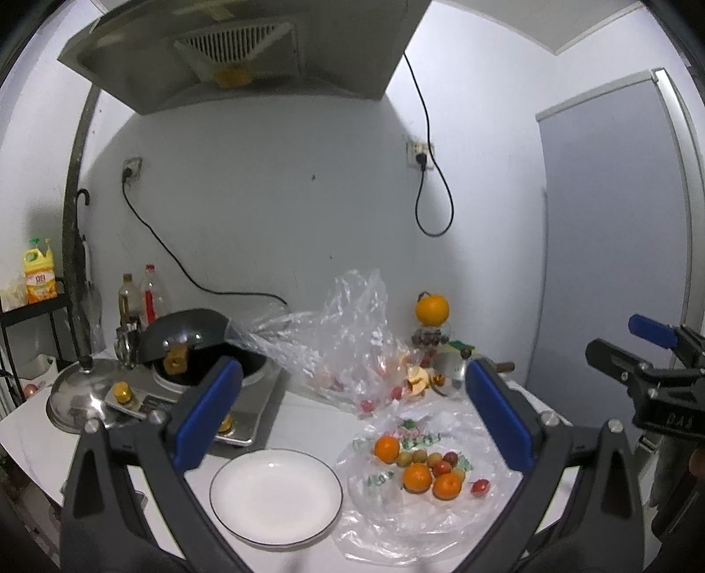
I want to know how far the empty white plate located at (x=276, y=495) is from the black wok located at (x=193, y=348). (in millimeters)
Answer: ~347mm
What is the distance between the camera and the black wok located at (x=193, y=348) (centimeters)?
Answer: ~48.8cm
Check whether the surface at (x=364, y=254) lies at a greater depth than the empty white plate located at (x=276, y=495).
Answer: yes
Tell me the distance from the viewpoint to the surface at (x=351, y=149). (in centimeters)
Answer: ~74.9cm
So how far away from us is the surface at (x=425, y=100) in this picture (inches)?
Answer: ~29.5in
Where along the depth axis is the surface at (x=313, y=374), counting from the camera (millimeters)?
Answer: ~547mm
